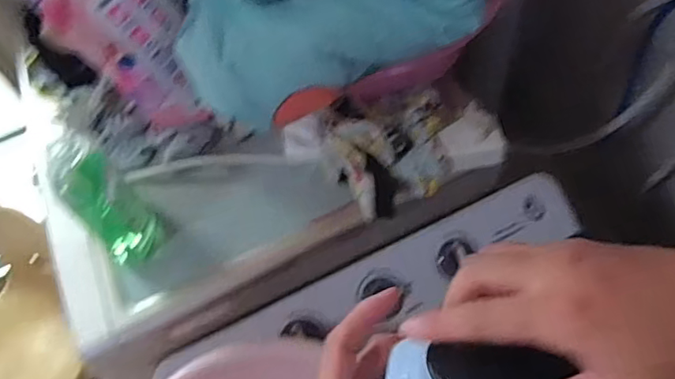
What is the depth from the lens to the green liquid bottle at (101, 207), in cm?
60.4
